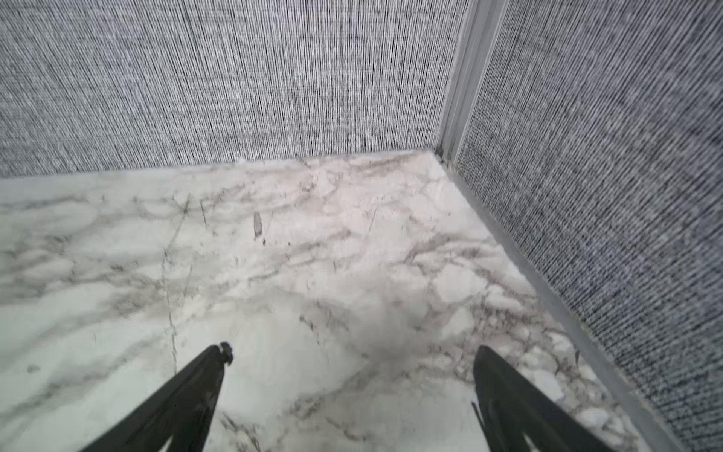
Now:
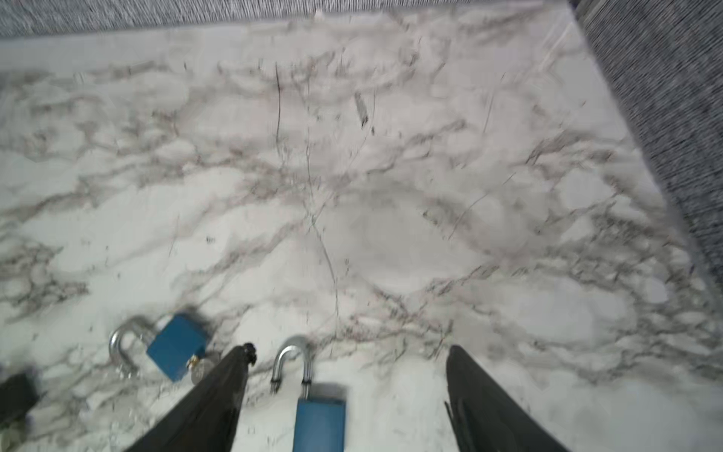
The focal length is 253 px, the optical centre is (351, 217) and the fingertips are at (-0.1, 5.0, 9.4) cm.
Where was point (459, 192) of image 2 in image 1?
[339, 293]
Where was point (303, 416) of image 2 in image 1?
out of view
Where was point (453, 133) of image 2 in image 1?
[338, 240]
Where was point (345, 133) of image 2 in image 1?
[237, 245]
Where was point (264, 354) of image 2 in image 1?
out of view
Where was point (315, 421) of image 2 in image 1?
out of view
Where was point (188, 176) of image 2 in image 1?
[48, 294]
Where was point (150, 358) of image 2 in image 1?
out of view
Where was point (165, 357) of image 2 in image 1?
out of view
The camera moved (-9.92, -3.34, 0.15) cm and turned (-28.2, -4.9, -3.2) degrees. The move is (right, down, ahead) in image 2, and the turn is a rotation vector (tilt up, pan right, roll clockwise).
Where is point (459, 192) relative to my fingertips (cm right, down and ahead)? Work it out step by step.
Match in image 1: (339, 293)
Lens distortion: small
With the camera's turn undone = (339, 293) rotated by (28.2, 4.9, 3.2) degrees = (360, 165)
Disparity in x = 360 - 459 = -99 px
Pixels from centre = 360 - 351 = 9 px
Depth = (focal length * move right - pixels from centre * move ahead) / disparity = (253 * (-9.92) - 9 * 0.15) / (-99) = (-2509.76 - 1.35) / (-99) = -2511.11 / (-99) = 25.4 cm
Right of the camera ~ 10.9 cm
Down from the camera ~ -2.3 cm
Offset = (right, down, depth) - fingertips = (10.9, -2.3, 25.4) - (-0.1, 5.0, 9.4) = (11.0, -7.3, 16.0) cm
Is that point where the fingertips would close? no
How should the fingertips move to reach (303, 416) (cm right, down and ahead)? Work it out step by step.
Match in image 1: out of view, so can't triangulate
Depth ~ 18.5 cm
Right of the camera ~ -3.5 cm
Down from the camera ~ 13.7 cm
Offset = (right, down, depth) - fingertips = (-3.5, 13.7, 18.5) - (-0.1, 5.0, 9.4) = (-3.4, 8.7, 9.1) cm
Is that point where the fingertips would close? no
